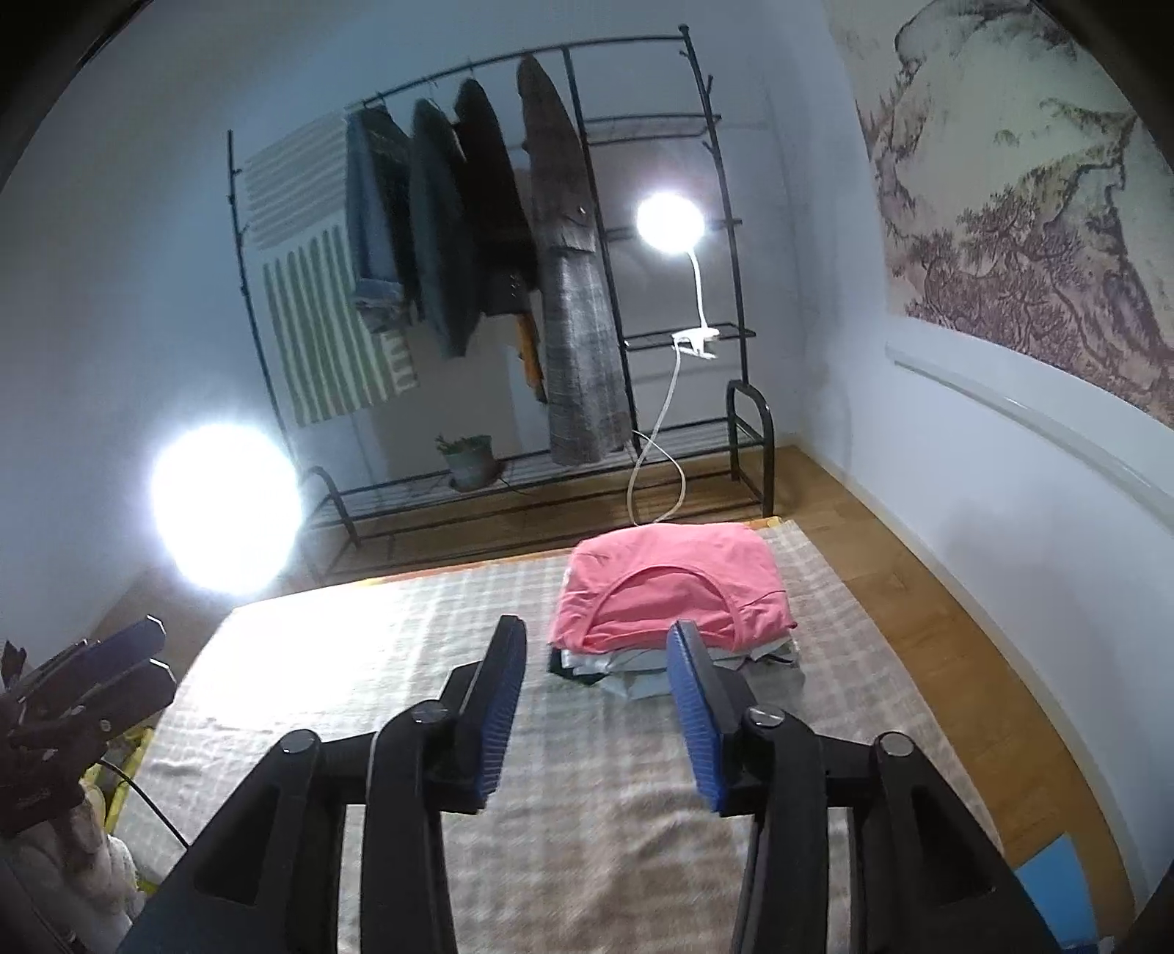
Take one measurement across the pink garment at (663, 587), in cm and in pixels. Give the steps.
Real size ≈ 25.4 cm
Edges: (563, 588), (783, 586)
Size in pixels = √((783 − 563)² + (588 − 586)²) = 220 px
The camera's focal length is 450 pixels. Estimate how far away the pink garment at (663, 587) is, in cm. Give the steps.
Distance = focal length × real size / size in pixels = 450 × 25.4 / 220 = 52.0 cm
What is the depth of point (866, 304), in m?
0.96
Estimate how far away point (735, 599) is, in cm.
46.6
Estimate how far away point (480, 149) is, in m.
0.71
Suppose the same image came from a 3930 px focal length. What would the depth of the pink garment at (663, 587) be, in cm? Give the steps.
Distance = focal length × real size / size in pixels = 3930 × 25.4 / 220 = 453.7 cm
